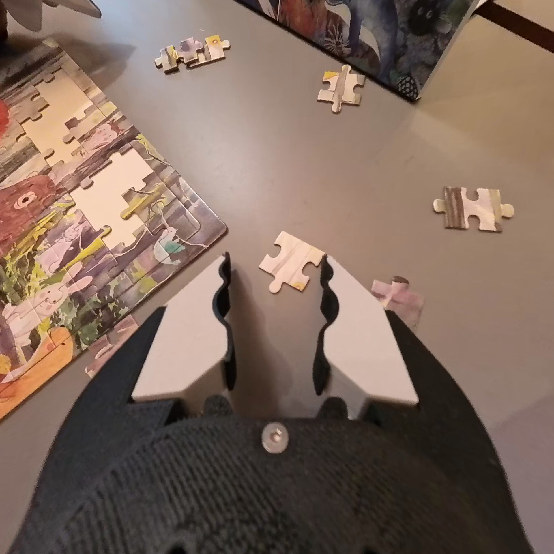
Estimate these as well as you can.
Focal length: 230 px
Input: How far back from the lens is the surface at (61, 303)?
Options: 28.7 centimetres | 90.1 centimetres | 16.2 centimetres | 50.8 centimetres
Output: 16.2 centimetres
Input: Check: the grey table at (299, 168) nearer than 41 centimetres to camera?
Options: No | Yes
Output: Yes
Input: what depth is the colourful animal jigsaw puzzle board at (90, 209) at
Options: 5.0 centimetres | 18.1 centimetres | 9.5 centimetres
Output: 18.1 centimetres
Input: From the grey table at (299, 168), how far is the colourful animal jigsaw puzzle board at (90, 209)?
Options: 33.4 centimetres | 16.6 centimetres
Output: 16.6 centimetres
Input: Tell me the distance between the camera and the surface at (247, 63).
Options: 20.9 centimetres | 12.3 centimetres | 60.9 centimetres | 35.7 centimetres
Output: 20.9 centimetres
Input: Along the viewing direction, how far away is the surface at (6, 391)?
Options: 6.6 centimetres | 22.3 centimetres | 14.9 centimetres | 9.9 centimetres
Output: 14.9 centimetres
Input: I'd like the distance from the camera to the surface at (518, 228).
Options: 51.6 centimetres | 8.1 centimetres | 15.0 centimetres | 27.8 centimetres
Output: 15.0 centimetres
